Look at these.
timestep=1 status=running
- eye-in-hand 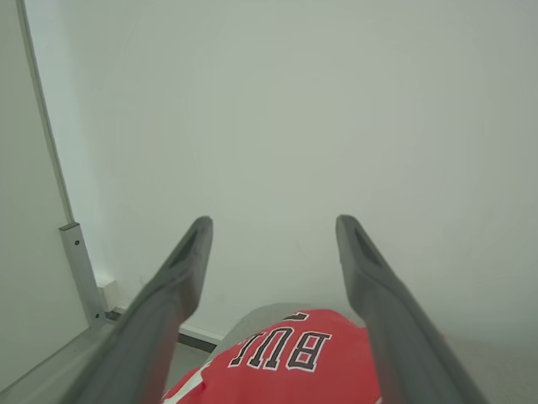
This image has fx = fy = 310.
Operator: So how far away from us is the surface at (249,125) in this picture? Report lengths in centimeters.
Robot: 61.0 cm
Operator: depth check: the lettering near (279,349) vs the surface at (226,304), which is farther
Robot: the surface at (226,304)
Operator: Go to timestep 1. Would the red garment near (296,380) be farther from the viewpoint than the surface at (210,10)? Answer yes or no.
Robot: no
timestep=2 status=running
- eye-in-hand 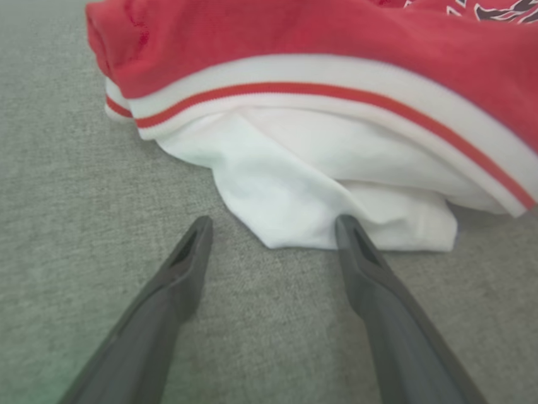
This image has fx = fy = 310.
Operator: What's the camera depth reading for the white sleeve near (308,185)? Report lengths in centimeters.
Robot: 10.0 cm
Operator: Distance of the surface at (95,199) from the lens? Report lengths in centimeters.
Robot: 10.5 cm
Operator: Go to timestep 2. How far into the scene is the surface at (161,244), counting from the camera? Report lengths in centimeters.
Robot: 9.8 cm
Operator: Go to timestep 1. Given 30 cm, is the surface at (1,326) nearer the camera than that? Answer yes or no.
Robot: no
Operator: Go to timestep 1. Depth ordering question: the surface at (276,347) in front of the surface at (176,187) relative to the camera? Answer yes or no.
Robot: yes
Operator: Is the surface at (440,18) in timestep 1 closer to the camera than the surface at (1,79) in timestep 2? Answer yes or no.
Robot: no
